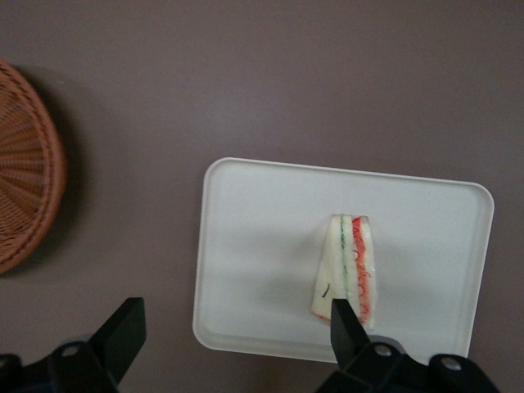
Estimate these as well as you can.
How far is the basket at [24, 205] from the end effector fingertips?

around 40.4 centimeters

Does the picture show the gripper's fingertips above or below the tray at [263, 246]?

below

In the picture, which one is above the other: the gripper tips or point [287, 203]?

point [287, 203]

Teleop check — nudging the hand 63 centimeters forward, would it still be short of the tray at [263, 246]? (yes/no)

no

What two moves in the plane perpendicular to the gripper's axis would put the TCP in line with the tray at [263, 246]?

right by 1.2 centimeters, down by 5.2 centimeters

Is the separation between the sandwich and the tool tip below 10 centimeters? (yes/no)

no

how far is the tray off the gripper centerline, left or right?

right by 1.2 centimeters

